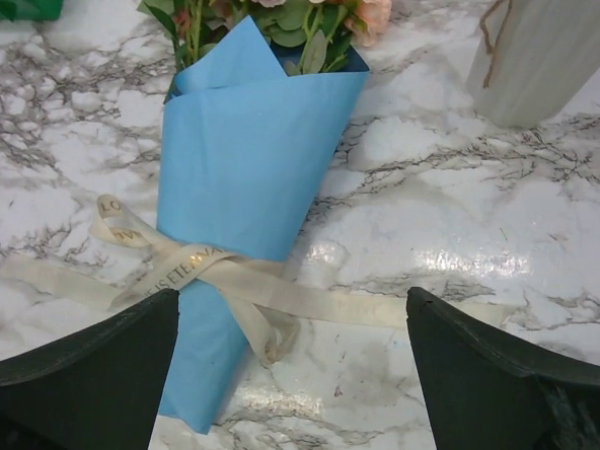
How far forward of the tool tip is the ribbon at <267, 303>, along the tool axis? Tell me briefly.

Still 0.086 metres.

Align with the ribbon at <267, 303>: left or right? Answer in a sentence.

I'd say left.

